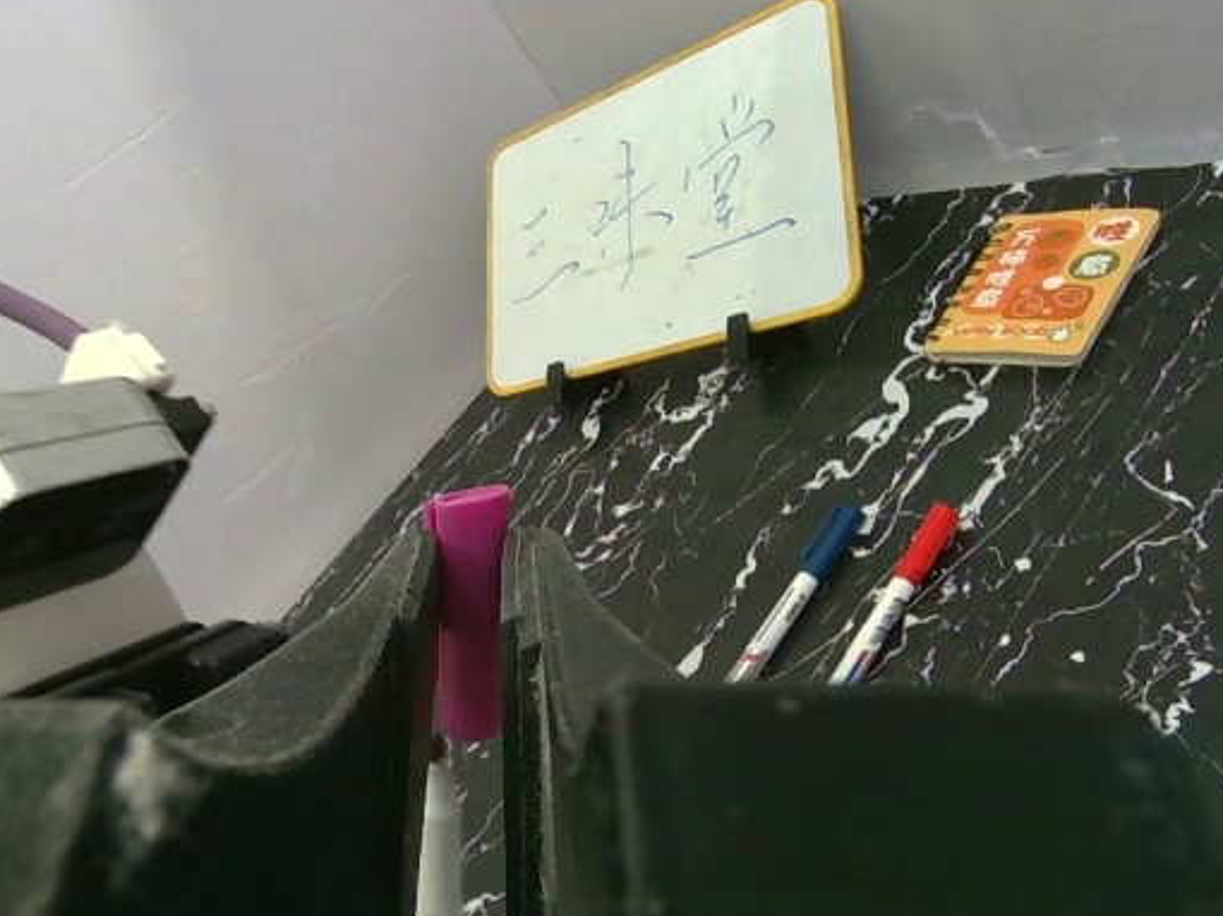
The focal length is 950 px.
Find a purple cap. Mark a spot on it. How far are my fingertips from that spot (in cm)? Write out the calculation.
Where the fingertips would meet: pixel (475, 547), depth ≈ 14.9 cm
Purple cap: pixel (468, 521), depth ≈ 14.2 cm
Forward = object depth - fingertip depth = 14.2 - 14.9 = -0.7 cm
Right of the fingertips ≈ -0.1 cm
Down from the fingertips ≈ -0.5 cm
Total distance = sqrt(forward^2 + right^2 + down^2) = sqrt((-0.7)^2 + (-0.1)^2 + (-0.5)^2) = 0.9 cm
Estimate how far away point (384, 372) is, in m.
0.791
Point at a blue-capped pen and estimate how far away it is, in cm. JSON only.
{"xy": [842, 526], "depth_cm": 43.5}
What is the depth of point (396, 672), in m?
0.088
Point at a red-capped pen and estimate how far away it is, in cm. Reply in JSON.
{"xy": [938, 528], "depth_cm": 39.9}
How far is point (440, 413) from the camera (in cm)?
81.2
